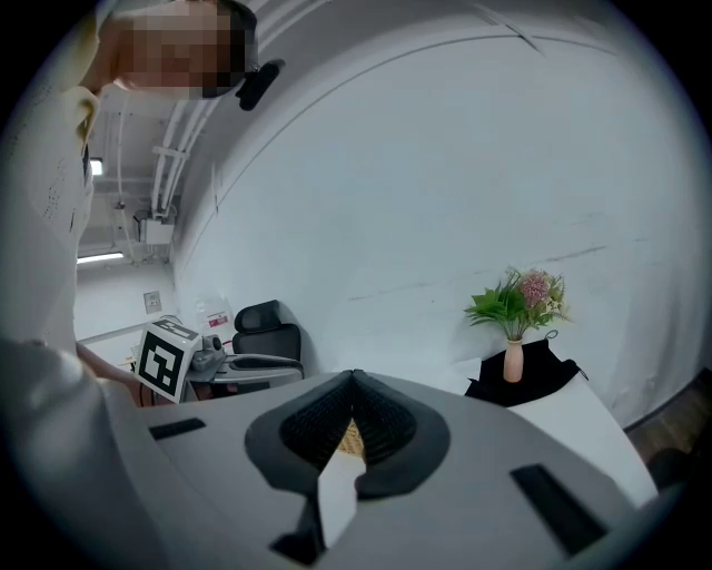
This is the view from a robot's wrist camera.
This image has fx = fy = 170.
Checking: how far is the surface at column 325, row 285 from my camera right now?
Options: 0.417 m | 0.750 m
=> 0.750 m
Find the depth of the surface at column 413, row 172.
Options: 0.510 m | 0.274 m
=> 0.510 m
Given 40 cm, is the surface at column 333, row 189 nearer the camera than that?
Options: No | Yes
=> No
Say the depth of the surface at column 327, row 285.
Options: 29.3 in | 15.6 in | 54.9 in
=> 29.3 in
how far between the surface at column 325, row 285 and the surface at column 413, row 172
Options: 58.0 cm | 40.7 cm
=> 58.0 cm
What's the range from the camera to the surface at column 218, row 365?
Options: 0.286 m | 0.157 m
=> 0.157 m
